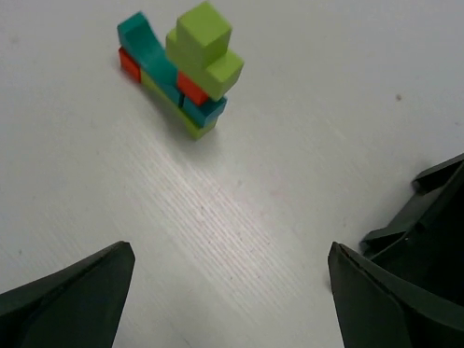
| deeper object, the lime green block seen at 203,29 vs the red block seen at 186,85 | red block |
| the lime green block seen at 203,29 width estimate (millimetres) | 34 |
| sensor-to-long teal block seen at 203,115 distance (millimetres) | 290 |
